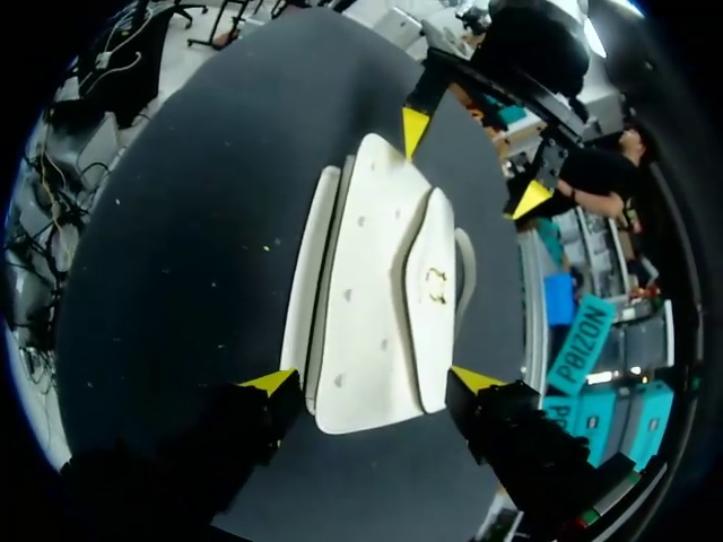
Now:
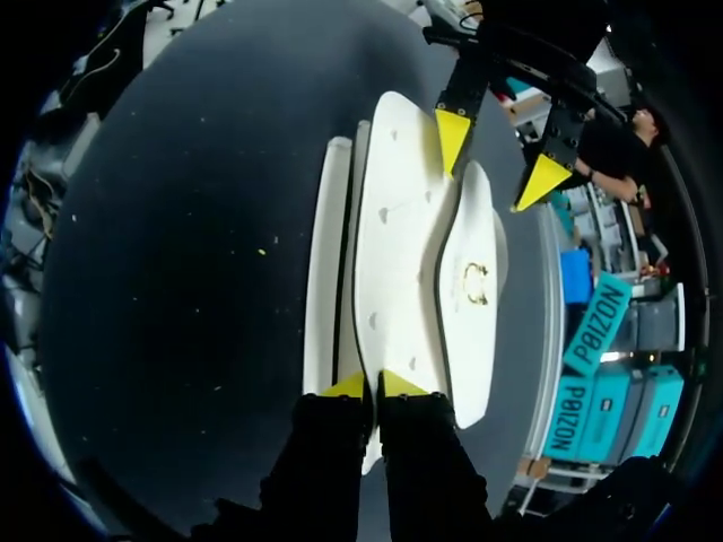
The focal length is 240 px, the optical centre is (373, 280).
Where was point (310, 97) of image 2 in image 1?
[309, 131]
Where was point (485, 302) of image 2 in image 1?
[443, 301]
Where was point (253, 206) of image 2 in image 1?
[261, 214]
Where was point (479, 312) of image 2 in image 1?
[439, 309]
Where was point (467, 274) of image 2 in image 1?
[428, 277]
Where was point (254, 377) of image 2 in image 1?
[248, 344]
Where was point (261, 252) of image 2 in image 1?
[266, 248]
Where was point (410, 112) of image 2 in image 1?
[386, 150]
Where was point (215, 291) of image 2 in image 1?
[226, 273]
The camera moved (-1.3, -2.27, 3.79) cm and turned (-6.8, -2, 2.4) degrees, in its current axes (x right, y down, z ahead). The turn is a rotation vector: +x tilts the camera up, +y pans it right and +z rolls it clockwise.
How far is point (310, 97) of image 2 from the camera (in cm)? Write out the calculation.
In image 1: (309, 131)
Lens distortion: too large to triangulate
Depth ~ 14.0 cm
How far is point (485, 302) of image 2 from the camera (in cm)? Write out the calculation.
In image 1: (443, 301)
Lens distortion: too large to triangulate
Depth ~ 15.4 cm
